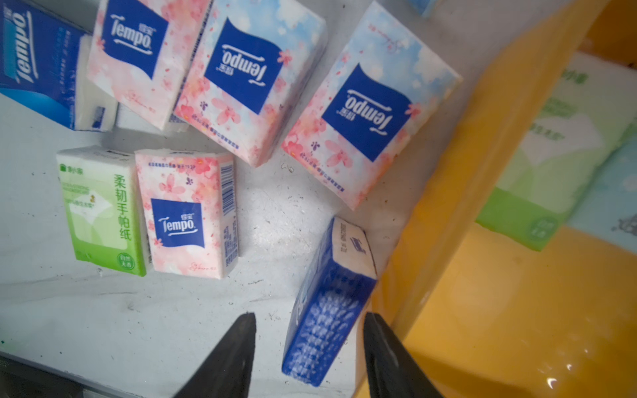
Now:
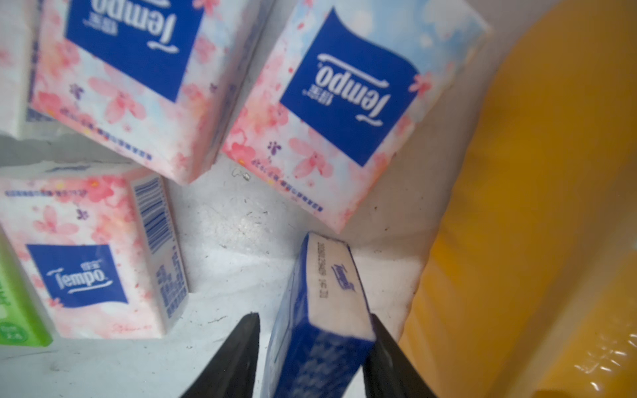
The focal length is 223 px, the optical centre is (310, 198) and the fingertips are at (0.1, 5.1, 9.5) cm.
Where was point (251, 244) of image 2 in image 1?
[288, 222]
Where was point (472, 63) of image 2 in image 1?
[450, 97]
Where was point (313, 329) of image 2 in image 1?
[335, 265]
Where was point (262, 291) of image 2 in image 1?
[293, 261]
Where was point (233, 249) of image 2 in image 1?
[274, 225]
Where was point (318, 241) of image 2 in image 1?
[342, 223]
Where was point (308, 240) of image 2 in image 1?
[334, 220]
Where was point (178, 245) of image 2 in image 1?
[236, 217]
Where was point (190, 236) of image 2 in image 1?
[245, 211]
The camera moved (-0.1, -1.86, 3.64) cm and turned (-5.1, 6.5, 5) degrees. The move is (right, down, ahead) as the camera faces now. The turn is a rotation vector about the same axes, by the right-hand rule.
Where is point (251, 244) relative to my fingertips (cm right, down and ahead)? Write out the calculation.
In image 1: (288, 222)
Lens distortion: small
With the camera's turn undone = (288, 222) rotated by (5.1, -6.5, -5) degrees = (264, 205)
Disparity in y = 205 - 244 = -39 px
Pixels from centre = 205 - 198 = 7 px
Depth = (focal length × move down - pixels from centre × move ahead) / disparity = (223 × (-1.86) - 7 × 3.64) / (-39) = (-414.78 - 25.48) / (-39) = -440.26 / (-39) = 11.3 cm
Right of the camera = (x - centre x) × depth / focal length = (251 - 310) × 11.3 / 223 = -3.0 cm
Down from the camera = (y - centre y) × depth / focal length = (244 - 198) × 11.3 / 223 = 2.3 cm
From the fingertips = (right, down, depth) - fingertips = (-3.0, 2.3, 11.3) - (0.1, 5.1, 9.5) = (-3.1, -2.8, 1.8) cm
If I closed now, would that point be between the fingertips? no
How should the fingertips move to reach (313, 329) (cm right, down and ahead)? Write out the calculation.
In image 1: (335, 265)
Lens distortion: small
With the camera's turn undone = (335, 265) rotated by (5.1, -6.5, -5) degrees = (314, 242)
Disparity in y = 242 - 329 = -87 px
Pixels from centre = 242 - 198 = 44 px
Depth = (focal length × move down - pixels from centre × move ahead) / disparity = (223 × (-1.86) - 44 × 3.64) / (-87) = (-414.78 - 160.16) / (-87) = -574.94 / (-87) = 6.6 cm
Right of the camera ≈ 0.1 cm
Down from the camera ≈ 3.6 cm
From the fingertips = (right, down, depth) - fingertips = (0.1, 3.6, 6.6) - (0.1, 5.1, 9.5) = (0.0, -1.5, -2.9) cm
If I closed now, would that point be between the fingertips? no
